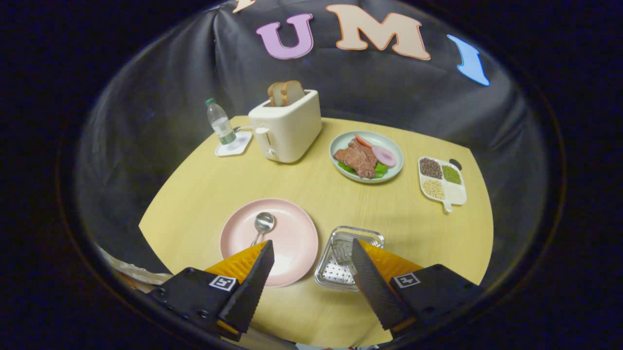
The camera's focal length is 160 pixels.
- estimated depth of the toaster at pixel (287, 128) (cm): 34.3
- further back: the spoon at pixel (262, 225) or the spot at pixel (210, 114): spot at pixel (210, 114)
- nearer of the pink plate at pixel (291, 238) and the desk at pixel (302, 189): pink plate
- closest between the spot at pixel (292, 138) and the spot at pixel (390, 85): spot at pixel (292, 138)
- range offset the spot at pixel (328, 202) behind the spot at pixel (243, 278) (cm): 28.0
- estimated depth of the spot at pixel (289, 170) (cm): 42.6
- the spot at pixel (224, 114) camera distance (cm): 41.9
